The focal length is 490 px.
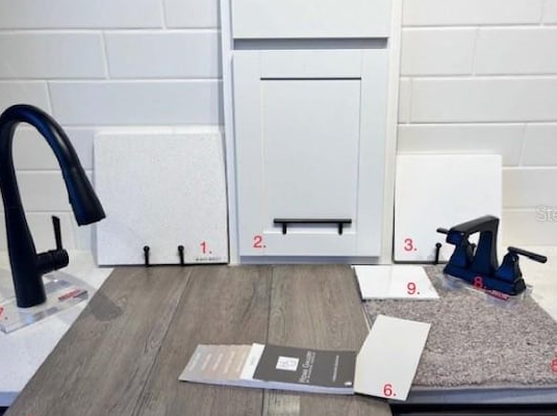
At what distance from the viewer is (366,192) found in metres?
1.11

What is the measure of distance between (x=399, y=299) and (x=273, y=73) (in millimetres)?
546

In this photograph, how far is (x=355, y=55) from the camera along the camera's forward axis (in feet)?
3.42

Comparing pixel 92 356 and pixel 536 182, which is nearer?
pixel 92 356

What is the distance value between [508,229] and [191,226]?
0.79 m

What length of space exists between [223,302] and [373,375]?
37cm

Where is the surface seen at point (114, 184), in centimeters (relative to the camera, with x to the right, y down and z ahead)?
(-38, -5, 115)

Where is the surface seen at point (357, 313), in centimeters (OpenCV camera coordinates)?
(15, 21, 95)

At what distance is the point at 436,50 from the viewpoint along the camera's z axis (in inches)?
43.1

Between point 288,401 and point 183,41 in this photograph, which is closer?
point 288,401

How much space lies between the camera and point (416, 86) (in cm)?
112

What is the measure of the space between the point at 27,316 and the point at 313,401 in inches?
23.2

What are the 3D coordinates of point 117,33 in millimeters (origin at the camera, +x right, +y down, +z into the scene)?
(-356, -385, 1098)

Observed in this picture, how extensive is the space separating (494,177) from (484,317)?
1.27 feet

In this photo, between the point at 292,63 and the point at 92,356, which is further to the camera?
the point at 292,63

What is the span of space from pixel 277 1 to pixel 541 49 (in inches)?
23.6

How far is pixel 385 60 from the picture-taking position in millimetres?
1047

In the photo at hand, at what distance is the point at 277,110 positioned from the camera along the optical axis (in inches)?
42.6

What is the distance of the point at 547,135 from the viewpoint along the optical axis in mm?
1143

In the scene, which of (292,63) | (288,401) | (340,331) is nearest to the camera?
(288,401)

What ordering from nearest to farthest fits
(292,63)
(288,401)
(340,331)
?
(288,401), (340,331), (292,63)

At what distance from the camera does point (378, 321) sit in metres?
0.90

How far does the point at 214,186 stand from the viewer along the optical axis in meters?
1.16
